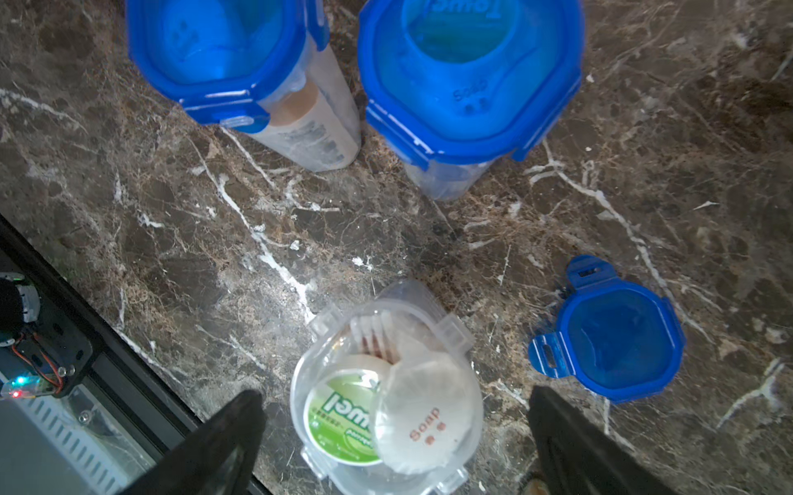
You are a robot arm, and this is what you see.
> Along the approach direction, how far must the gripper still advance to reach the blue lid @ (472, 67)?
6.1 cm
> I'm aiming for the blue lid @ (472, 67): left or right from here?
Right
> on the wrist cam picture how far up or down is the blue lid @ (472, 67) from where the fingers aim
Up 9.7 cm
